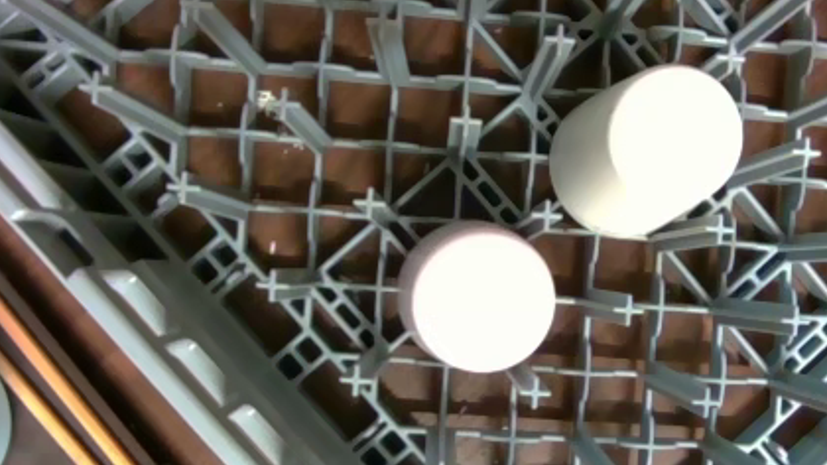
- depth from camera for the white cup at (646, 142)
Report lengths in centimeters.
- 25.7 cm.
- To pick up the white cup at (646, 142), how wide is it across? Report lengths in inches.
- About 2.4 in, judging by the image.
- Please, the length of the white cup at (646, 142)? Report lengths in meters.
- About 0.090 m, I think.
